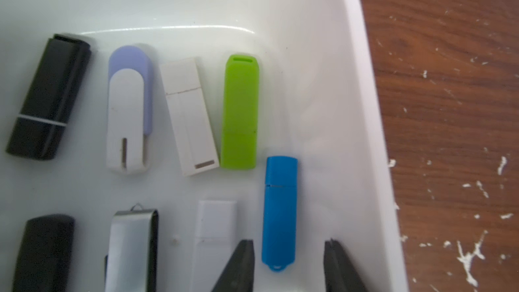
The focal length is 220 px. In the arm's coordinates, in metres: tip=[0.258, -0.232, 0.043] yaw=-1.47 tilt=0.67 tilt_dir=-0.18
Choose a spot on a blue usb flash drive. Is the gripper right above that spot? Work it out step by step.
Blue usb flash drive: pixel (280, 193)
Going straight down, the gripper lands at: (283, 227)
Error right in the image ≈ -0.001 m
Error up in the image ≈ 0.015 m
Image right, in the arm's axes = (cos(yaw), sin(yaw)) = (cos(-1.47), sin(-1.47)) = (0.101, -0.995)
Image up, in the arm's axes = (-sin(yaw), cos(yaw)) = (0.995, 0.101)
Move = error right × image right + error up × image up = -0.001 × (0.101, -0.995) + 0.015 × (0.995, 0.101) = (0.015, 0.003) m
New position = tip + move = (0.258, -0.232) + (0.015, 0.003) = (0.273, -0.229) m
Distance to move = √(0.015² + 0.003²) = 0.015 m
Lined up (within 0.02 m)? 0.015 < 0.02, so yes
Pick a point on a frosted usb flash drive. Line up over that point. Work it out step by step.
Frosted usb flash drive: pixel (130, 75)
Going straight down, the gripper lands at: (283, 227)
Error right in the image ≈ -0.077 m
Error up in the image ≈ 0.071 m
Image right, in the arm's axes = (cos(yaw), sin(yaw)) = (cos(-1.47), sin(-1.47)) = (0.101, -0.995)
Image up, in the arm's axes = (-sin(yaw), cos(yaw)) = (0.995, 0.101)
Move = error right × image right + error up × image up = -0.077 × (0.101, -0.995) + 0.071 × (0.995, 0.101) = (0.063, 0.084) m
New position = tip + move = (0.258, -0.232) + (0.063, 0.084) = (0.321, -0.148) m
Distance to move = √(0.063² + 0.084²) = 0.105 m
Lined up to begin with (within 0.02 m)? 0.105 ≥ 0.02, so no
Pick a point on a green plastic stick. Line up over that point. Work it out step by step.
Green plastic stick: pixel (238, 153)
Going straight down, the gripper lands at: (283, 227)
Error right in the image ≈ -0.023 m
Error up in the image ≈ 0.034 m
Image right, in the arm's axes = (cos(yaw), sin(yaw)) = (cos(-1.47), sin(-1.47)) = (0.101, -0.995)
Image up, in the arm's axes = (-sin(yaw), cos(yaw)) = (0.995, 0.101)
Move = error right × image right + error up × image up = -0.023 × (0.101, -0.995) + 0.034 × (0.995, 0.101) = (0.032, 0.026) m
New position = tip + move = (0.258, -0.232) + (0.032, 0.026) = (0.290, -0.206) m
Distance to move = √(0.032² + 0.026²) = 0.041 m
Lined up to begin with (within 0.02 m)? 0.041 ≥ 0.02, so no
